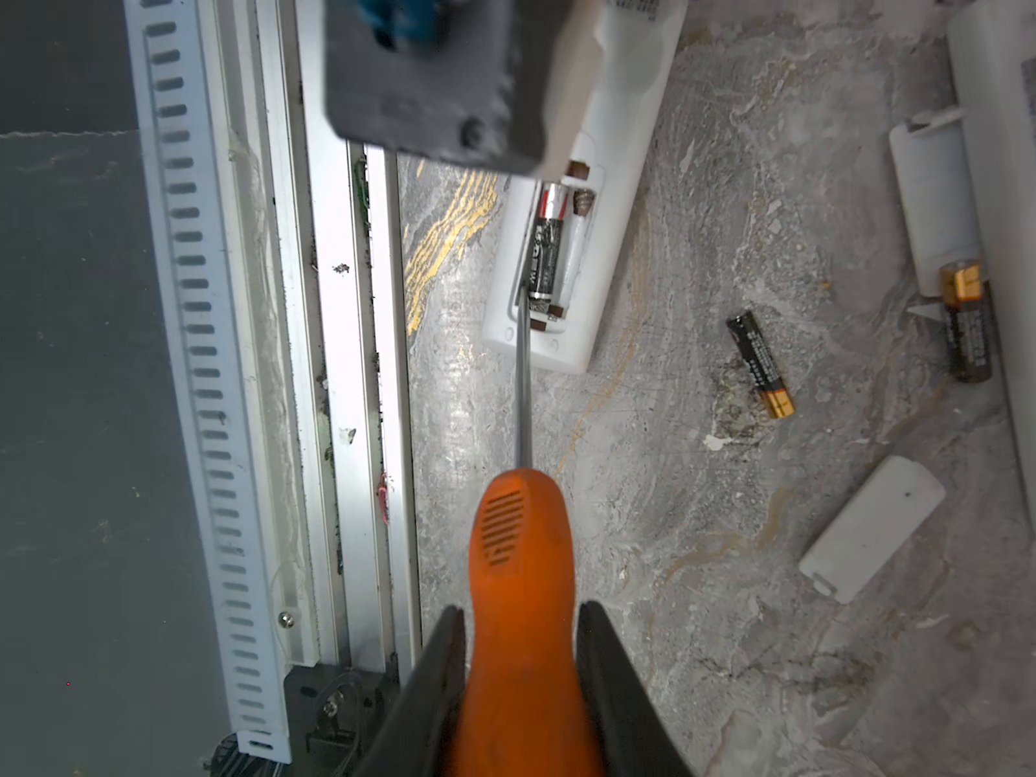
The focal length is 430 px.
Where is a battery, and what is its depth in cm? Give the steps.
Location: (960, 273)
Opposite edges: (959, 261), (972, 382)
Span in pixels = √((972 - 959)² + (382 - 261)²) = 122 px
True span ≈ 4.4 cm
Depth = focal length · true span / span in pixels = 430 · 4.4 / 122 = 15.5 cm
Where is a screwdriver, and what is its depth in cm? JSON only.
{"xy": [524, 721], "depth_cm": 6.4}
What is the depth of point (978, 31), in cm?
13.6
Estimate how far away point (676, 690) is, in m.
0.217
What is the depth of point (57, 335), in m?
0.245
